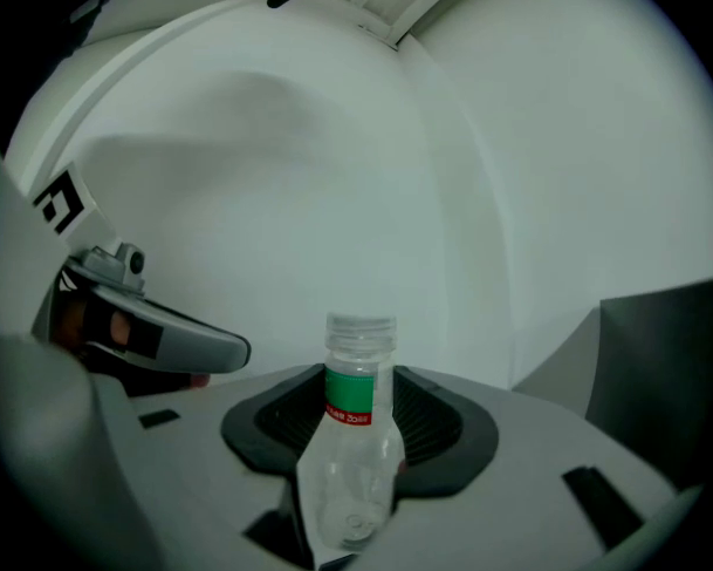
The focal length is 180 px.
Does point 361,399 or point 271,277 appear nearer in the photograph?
point 361,399

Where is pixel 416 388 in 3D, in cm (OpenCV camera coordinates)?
(2.7, 4.8, 7.3)

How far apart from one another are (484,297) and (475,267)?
0.067 meters

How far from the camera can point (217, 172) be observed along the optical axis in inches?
7.79

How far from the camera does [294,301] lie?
0.250m

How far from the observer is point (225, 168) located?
0.204 meters

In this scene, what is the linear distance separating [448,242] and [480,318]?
0.198 m

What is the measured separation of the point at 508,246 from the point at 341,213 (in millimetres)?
347

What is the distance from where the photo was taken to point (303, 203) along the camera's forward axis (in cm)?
26.8

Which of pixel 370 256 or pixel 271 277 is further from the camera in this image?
pixel 370 256

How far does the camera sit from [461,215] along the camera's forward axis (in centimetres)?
37.5

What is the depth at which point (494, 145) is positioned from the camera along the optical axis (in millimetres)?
316

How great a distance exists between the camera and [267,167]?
239 mm

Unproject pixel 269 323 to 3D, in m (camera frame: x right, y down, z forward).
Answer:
(-0.121, 0.052, 0.230)

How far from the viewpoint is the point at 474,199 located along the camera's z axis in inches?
13.63

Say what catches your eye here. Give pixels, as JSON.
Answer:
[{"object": "clear plastic bottle", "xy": [351, 459]}]
